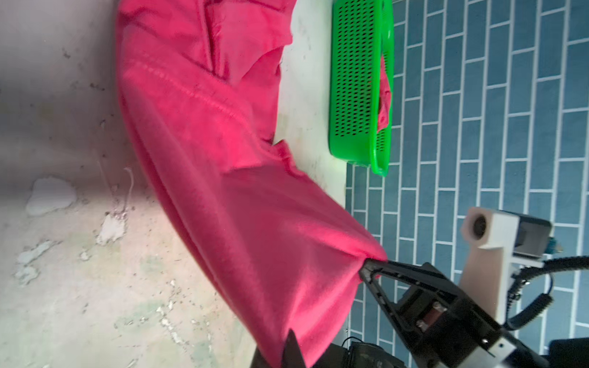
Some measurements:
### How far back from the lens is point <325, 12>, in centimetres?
The depth is 49.5cm.

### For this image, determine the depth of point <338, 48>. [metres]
Its depth is about 0.520m.

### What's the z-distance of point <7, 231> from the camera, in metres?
Approximately 0.101m.

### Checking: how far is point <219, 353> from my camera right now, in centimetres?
It's 23.1cm away.

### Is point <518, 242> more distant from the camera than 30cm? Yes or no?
no

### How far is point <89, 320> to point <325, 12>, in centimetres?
My estimate is 55.9cm.

